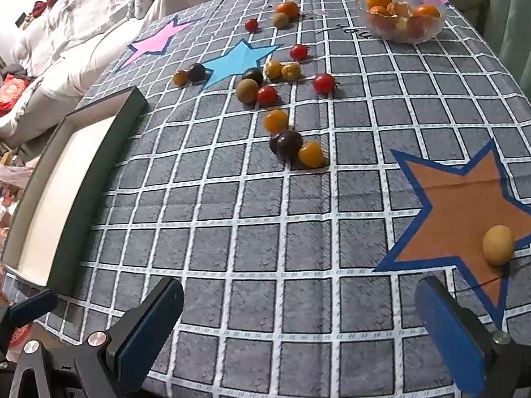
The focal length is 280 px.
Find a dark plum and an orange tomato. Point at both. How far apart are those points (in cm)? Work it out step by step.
Dark plum: pixel (289, 144), depth ≈ 22.1 cm
Orange tomato: pixel (310, 155), depth ≈ 21.7 cm
Gap across the image ≈ 2.0 cm
Depth gap = 22.1 - 21.7 = 0.4 cm
Straight-line distance = sqrt(gap across the image^2 + depth gap^2) = sqrt(2.0^2 + 0.4^2) = 2.0 cm
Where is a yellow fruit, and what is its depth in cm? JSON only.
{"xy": [498, 245], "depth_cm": 14.6}
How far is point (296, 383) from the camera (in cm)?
14.6
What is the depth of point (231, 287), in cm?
18.9
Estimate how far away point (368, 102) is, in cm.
25.5
